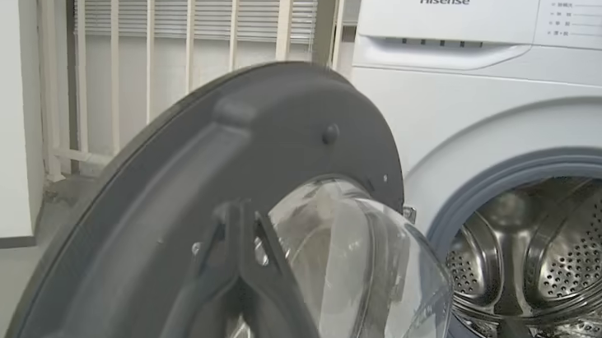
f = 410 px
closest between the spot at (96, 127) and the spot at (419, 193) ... the spot at (419, 193)
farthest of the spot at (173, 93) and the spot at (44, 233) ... the spot at (173, 93)
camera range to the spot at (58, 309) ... 15cm
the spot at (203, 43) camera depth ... 139cm
